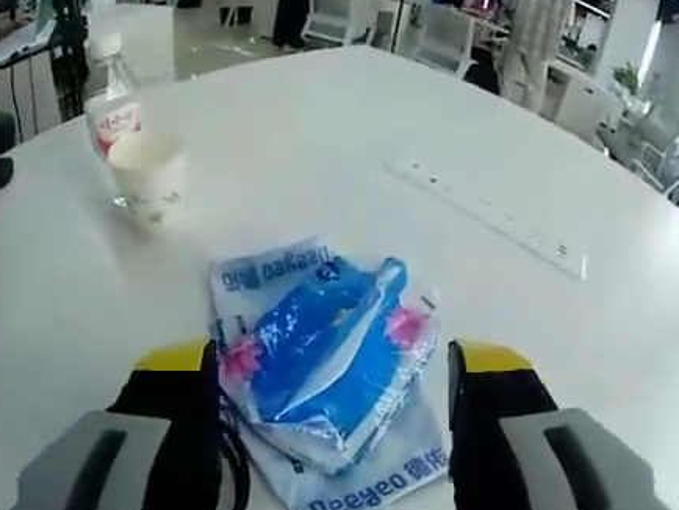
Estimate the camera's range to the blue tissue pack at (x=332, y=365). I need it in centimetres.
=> Around 17.3 cm
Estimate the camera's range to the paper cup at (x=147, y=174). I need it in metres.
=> Around 0.222 m
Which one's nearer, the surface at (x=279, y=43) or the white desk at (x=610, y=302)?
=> The white desk at (x=610, y=302)
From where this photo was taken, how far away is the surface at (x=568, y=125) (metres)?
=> Around 2.155 m
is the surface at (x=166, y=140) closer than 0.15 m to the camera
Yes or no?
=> No
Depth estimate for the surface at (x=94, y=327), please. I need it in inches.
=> Around 8.1 in
